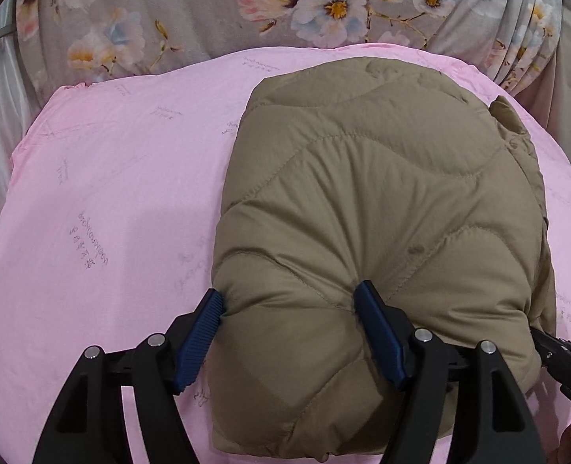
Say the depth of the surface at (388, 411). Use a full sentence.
Along the camera's viewing axis, the surface at (388, 411) is 6.4 cm out.

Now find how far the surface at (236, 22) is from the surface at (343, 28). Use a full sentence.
The estimated distance from the surface at (236, 22) to the surface at (343, 28) is 28.9 cm.

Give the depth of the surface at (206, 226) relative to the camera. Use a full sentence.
Seen from the camera, the surface at (206, 226) lies at a depth of 19.6 cm.

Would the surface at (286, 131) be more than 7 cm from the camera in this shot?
Yes

